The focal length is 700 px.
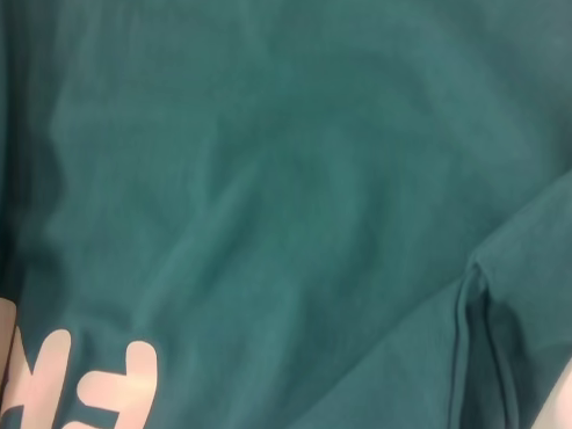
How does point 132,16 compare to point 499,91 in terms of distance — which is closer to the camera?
point 499,91

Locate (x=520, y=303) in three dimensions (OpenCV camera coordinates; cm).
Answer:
(7.2, 2.7, 21.9)

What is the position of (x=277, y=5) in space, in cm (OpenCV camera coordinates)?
(-0.3, -8.2, 27.3)

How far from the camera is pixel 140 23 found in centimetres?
29.1

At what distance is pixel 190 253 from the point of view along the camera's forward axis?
0.854ft

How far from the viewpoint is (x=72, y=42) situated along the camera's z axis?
29.8 centimetres

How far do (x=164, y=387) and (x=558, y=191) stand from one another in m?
0.15

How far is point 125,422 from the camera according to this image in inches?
10.01

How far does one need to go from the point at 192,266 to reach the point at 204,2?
0.11m

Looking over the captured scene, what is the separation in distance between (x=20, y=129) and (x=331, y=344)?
159 mm

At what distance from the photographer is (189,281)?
258mm

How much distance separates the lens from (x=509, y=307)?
220mm

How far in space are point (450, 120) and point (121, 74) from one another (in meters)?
0.14

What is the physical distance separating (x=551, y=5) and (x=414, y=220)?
0.09m

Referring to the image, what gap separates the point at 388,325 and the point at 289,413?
4.4 centimetres

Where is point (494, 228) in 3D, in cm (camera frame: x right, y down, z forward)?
(6.8, 0.5, 23.0)

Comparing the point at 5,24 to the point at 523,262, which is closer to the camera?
the point at 523,262

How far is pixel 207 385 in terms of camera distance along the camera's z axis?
24.7 centimetres

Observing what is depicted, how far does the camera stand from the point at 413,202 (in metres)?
0.24

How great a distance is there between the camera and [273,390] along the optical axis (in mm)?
238

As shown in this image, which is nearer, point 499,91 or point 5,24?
point 499,91
